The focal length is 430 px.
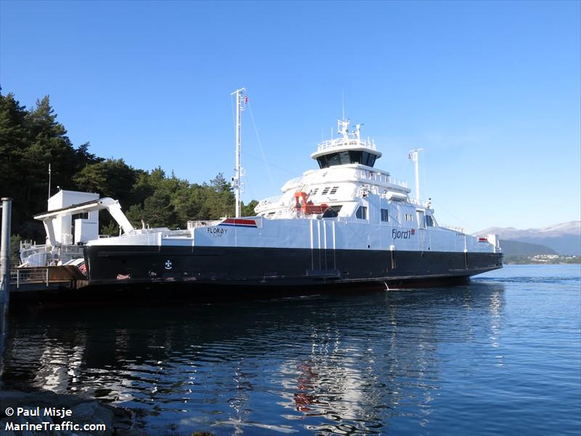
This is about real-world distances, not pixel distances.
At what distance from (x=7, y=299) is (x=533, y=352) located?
15.0m

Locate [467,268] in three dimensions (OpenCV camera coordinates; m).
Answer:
(14.64, 4.18, 35.97)

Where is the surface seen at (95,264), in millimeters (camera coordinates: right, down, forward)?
(-7946, 1879, 17703)

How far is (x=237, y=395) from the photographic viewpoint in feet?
27.6

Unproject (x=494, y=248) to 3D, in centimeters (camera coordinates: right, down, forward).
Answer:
(1896, 281, 4044)

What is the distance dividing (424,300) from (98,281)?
1694cm

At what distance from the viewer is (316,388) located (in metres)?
8.86

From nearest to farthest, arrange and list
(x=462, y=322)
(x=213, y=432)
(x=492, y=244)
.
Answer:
1. (x=213, y=432)
2. (x=462, y=322)
3. (x=492, y=244)

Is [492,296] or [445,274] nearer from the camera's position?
[492,296]

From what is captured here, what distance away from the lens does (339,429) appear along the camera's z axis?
6844 mm

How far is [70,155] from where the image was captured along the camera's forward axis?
41312mm

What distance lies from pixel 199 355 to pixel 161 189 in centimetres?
5485

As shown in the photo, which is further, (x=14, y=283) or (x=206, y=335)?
(x=14, y=283)

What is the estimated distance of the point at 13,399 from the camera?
253 inches

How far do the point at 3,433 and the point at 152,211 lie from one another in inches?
1686

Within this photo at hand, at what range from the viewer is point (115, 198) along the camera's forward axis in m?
44.2

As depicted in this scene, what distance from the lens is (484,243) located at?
128 ft

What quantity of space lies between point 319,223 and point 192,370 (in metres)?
14.8

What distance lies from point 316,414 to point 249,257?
1385cm

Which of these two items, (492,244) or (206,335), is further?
(492,244)

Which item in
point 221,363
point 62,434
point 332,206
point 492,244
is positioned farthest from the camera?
point 492,244

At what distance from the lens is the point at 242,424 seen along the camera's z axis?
6.98 m

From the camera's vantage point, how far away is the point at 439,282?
33594mm
